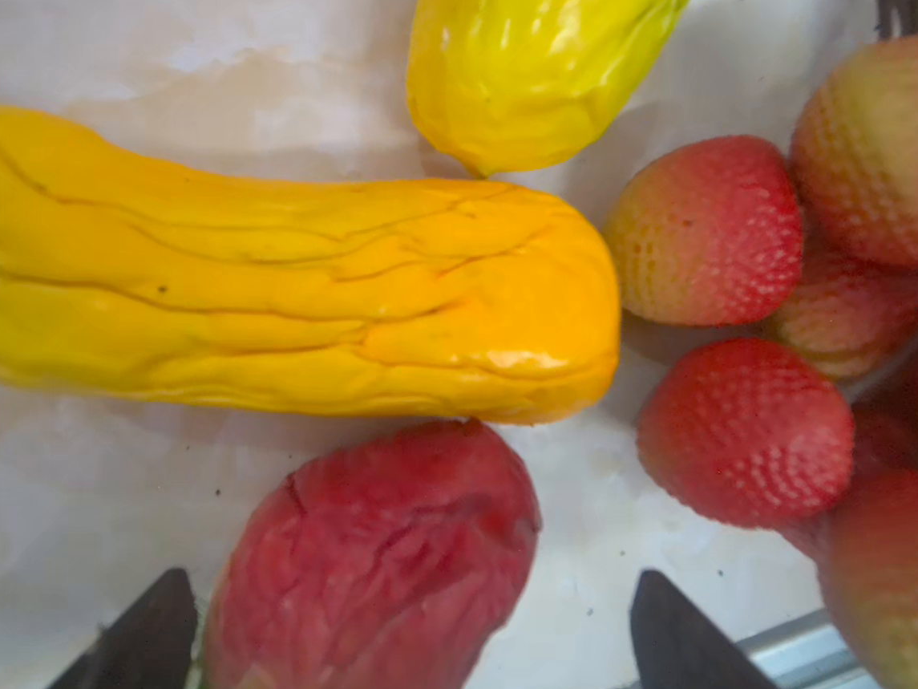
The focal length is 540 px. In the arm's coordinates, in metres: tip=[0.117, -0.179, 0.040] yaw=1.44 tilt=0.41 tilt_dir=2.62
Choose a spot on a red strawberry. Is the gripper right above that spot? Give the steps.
Red strawberry: pixel (745, 439)
Where the gripper would land: (403, 605)
Error right in the picture ≈ 0.061 m
Error up in the picture ≈ 0.026 m
Picture right, in the arm's axes = (cos(yaw), sin(yaw)) = (cos(1.44), sin(1.44)) = (0.130, 0.991)
Picture up, in the arm's axes = (-sin(yaw), cos(yaw)) = (-0.991, 0.130)
Move = error right * picture right + error up * picture up = 0.061 * (0.130, 0.991) + 0.026 * (-0.991, 0.130) = (-0.018, 0.064) m
New position = tip + move = (0.117, -0.179) + (-0.018, 0.064) = (0.099, -0.115) m
Length of the move = sqrt((-0.018)^2 + 0.064^2) = 0.066 m
Lined up (within 0.02 m)? 0.066 >= 0.02, so no
